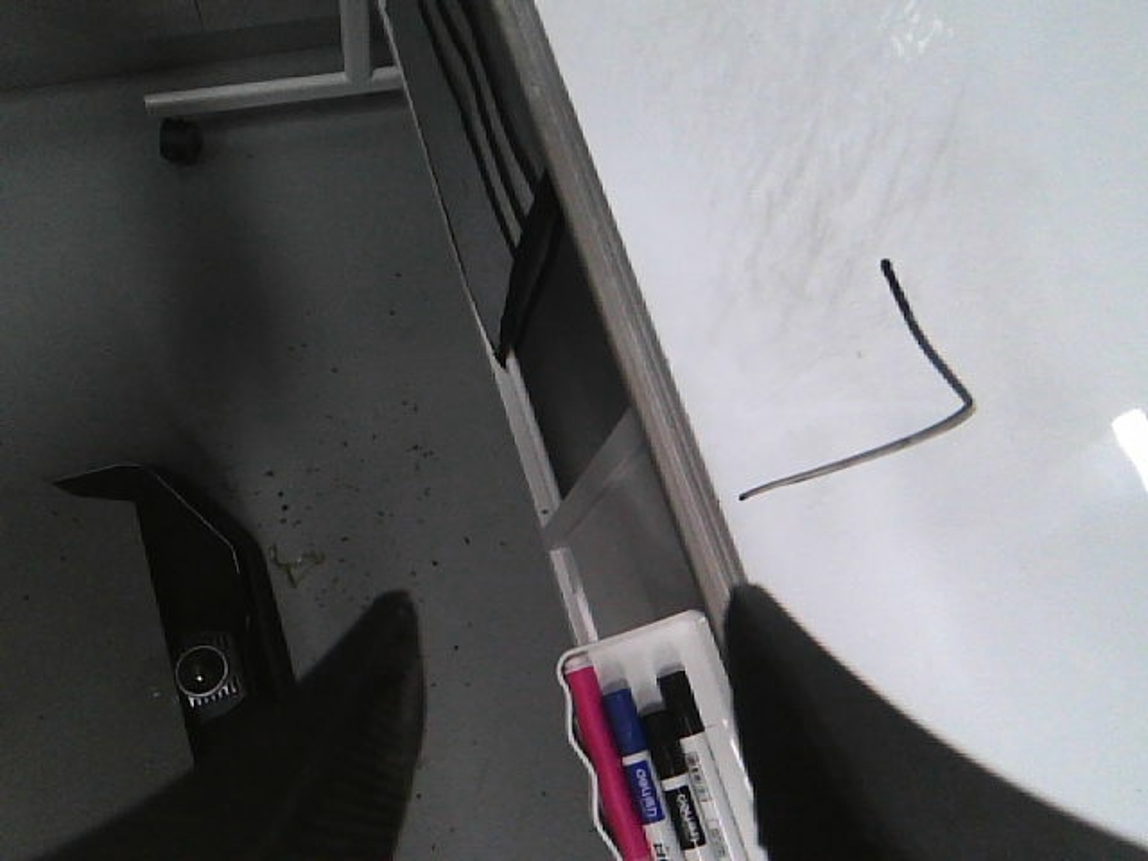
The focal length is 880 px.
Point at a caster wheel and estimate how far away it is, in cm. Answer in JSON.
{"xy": [182, 139], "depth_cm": 120.9}
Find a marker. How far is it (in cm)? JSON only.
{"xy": [619, 700], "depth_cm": 44.8}
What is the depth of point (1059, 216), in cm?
25.9
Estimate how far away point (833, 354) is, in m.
0.300
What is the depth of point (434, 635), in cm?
108.8
